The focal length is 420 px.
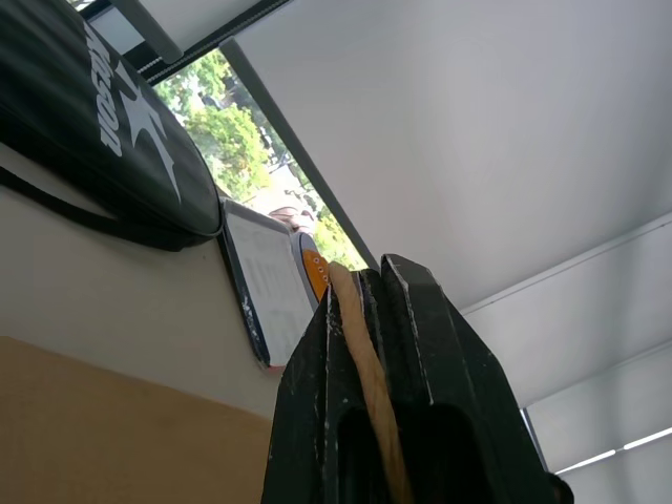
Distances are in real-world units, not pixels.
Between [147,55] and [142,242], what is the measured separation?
1.522ft

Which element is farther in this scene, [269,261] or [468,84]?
[468,84]

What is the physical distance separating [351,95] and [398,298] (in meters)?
0.812

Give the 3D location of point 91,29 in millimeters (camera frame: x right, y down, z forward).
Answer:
(-250, -227, 418)

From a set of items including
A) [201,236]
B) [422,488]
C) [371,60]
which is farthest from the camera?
[371,60]

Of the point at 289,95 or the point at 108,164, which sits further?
the point at 289,95

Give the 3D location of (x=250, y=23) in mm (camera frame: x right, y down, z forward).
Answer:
(-142, -378, 681)

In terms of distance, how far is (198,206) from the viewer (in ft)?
1.499

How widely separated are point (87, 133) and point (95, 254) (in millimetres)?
93

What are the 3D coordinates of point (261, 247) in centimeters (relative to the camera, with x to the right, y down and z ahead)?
(-10.6, -0.5, 59.2)

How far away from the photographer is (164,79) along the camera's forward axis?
69.3 centimetres

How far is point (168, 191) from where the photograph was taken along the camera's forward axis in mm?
398

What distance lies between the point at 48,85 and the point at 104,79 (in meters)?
0.100

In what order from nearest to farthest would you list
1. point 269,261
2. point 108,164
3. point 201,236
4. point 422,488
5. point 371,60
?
point 422,488, point 108,164, point 201,236, point 269,261, point 371,60

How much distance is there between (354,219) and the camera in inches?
43.66

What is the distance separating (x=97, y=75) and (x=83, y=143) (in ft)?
0.351

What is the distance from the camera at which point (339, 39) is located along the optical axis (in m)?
0.736

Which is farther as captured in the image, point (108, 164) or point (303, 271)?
point (303, 271)

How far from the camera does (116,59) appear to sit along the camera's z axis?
17.13 inches

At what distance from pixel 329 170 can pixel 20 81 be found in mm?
714

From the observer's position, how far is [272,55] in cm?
72.9

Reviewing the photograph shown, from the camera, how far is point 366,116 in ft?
2.839

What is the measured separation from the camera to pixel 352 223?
3.656 feet
